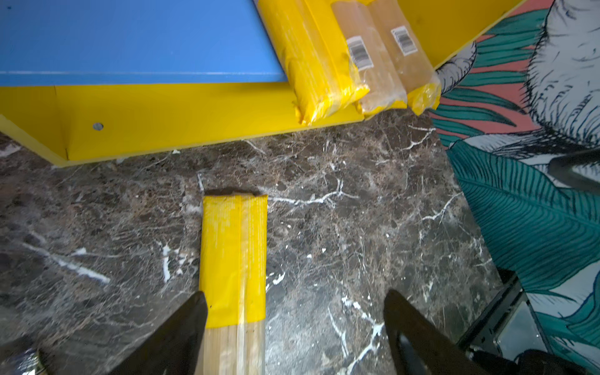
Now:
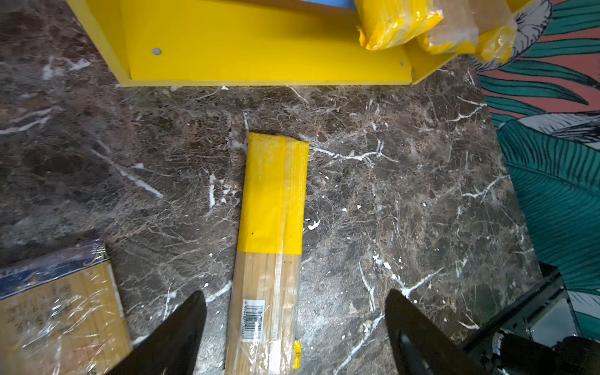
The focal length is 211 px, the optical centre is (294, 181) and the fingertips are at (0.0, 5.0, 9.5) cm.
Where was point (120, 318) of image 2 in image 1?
out of view
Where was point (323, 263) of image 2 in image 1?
[291, 317]
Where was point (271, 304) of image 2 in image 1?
out of view
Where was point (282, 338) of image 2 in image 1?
out of view
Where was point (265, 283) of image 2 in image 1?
[227, 359]
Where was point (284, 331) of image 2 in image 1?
out of view
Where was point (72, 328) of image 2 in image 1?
out of view
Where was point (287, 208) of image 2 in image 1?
[247, 272]
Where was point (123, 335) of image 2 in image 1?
out of view
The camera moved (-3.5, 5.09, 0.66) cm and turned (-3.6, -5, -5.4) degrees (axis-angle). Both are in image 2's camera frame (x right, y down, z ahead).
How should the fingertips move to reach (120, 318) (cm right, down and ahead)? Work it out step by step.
Same point in image 1: out of view, so can't triangulate
Depth ≈ 20.0 cm
Right of the camera ≈ -16.6 cm
Down from the camera ≈ 12.2 cm
From the fingertips = (right, down, depth) − fingertips = (-16.6, 12.2, 20.0) − (0.0, 5.0, 9.5) = (-16.6, 7.2, 10.5) cm
Is that point where the fingertips would close? no
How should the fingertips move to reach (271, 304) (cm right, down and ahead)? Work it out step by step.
Same point in image 1: out of view, so can't triangulate
Depth ≈ 23.1 cm
Right of the camera ≈ -2.6 cm
Down from the camera ≈ 12.6 cm
From the fingertips = (right, down, depth) − fingertips = (-2.6, 12.6, 23.1) − (0.0, 5.0, 9.5) = (-2.6, 7.6, 13.6) cm
Is that point where the fingertips would close? no
